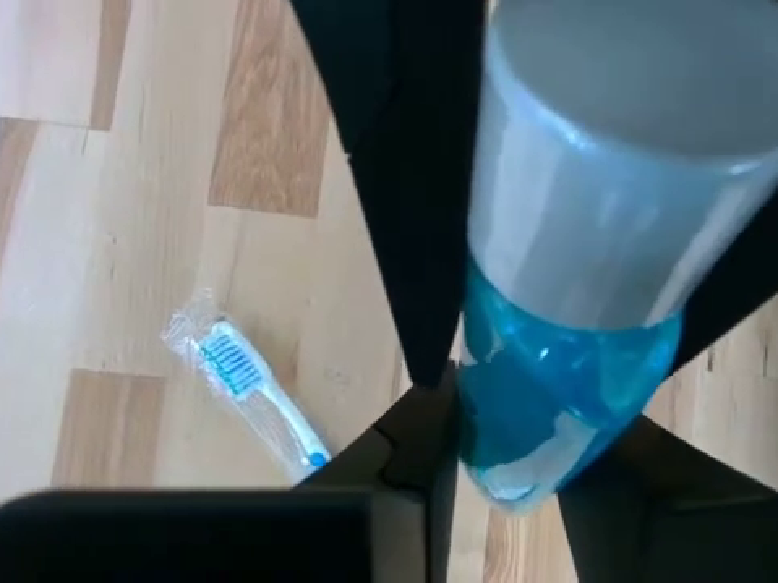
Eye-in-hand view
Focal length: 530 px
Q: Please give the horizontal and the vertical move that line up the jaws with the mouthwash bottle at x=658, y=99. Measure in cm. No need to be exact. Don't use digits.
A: right one centimetre and up six centimetres
